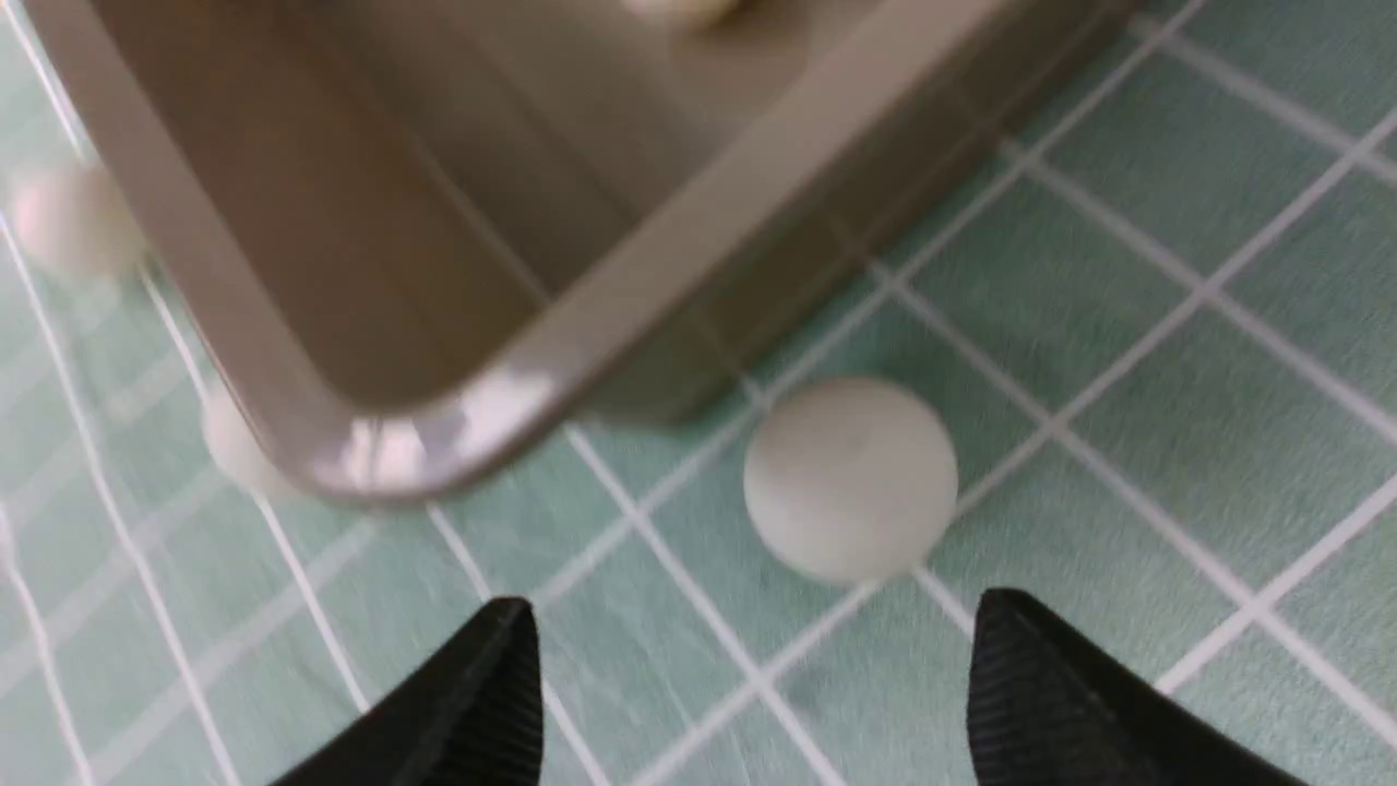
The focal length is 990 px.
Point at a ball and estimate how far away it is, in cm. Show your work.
Location: (850, 479)
Edges: (742, 480), (958, 480)
Size in pixels = 958 − 742 = 216 px
Real size ≈ 4.1 cm
Distance = focal length × real size / size in pixels = 990 × 4.1 / 216 = 18.8 cm
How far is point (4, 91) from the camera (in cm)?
30.6
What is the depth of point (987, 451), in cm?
18.9
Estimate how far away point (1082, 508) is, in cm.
18.1
